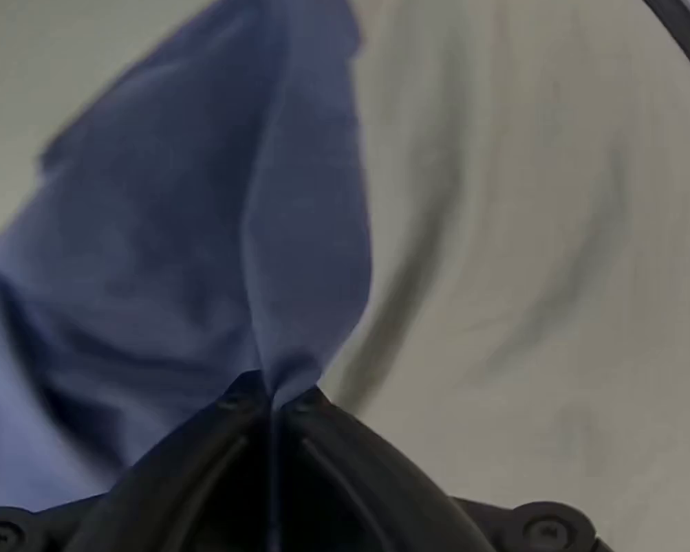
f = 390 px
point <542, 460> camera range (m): 0.123
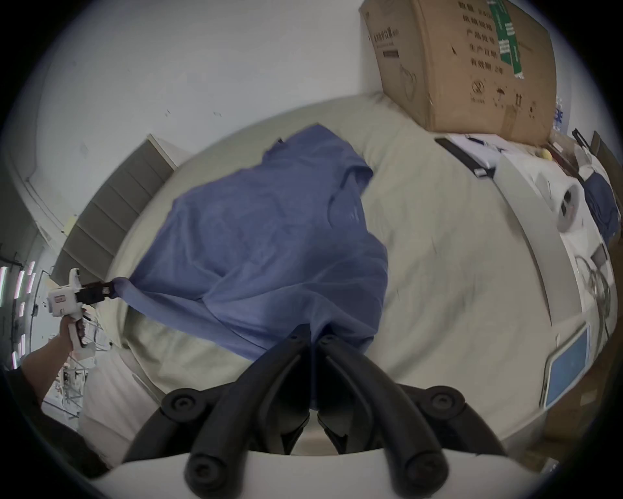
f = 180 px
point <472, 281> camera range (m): 0.159
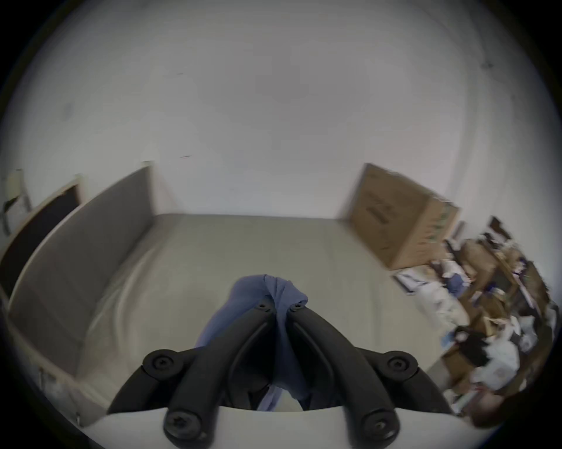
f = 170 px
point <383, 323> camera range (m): 0.540
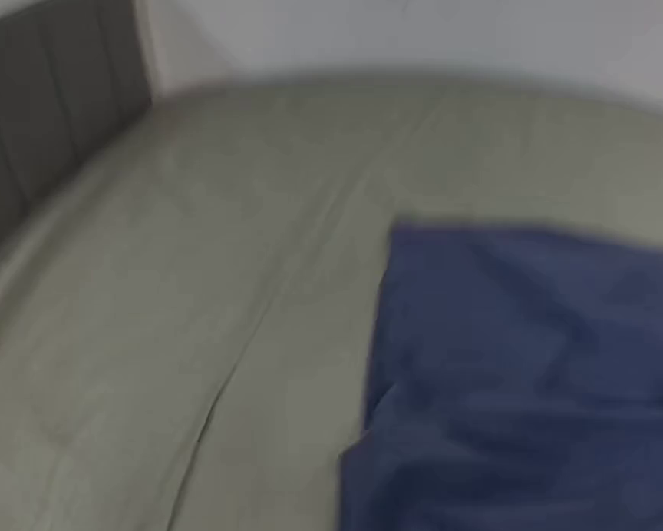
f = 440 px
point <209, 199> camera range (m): 0.462
